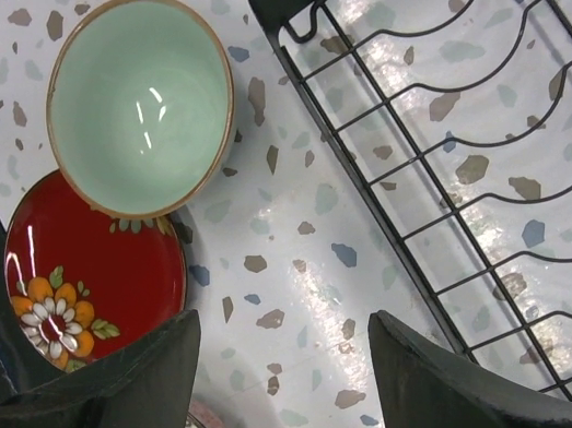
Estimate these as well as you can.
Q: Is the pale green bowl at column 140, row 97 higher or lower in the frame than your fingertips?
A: higher
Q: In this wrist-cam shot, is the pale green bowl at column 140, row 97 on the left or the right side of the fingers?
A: left
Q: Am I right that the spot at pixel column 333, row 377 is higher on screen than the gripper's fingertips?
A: no
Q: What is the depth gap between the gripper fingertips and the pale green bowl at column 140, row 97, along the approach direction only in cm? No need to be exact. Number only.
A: 18
